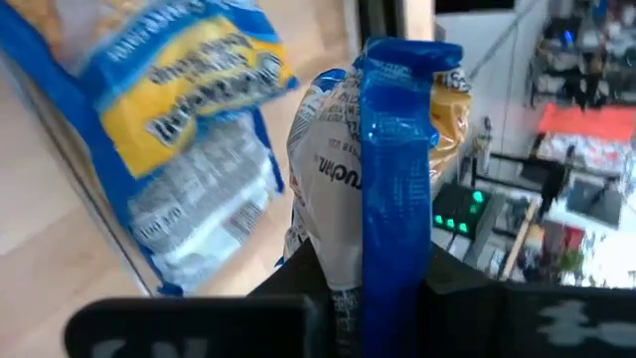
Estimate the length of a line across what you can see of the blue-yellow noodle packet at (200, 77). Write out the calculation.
Physical span ≈ 12.2 cm
Endpoints: (89, 150), (273, 30)
Span in the image = √((273 - 89)² + (150 - 30)²) = 220 px
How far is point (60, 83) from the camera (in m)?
0.144
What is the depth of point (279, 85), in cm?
19.6
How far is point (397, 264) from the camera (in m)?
0.064
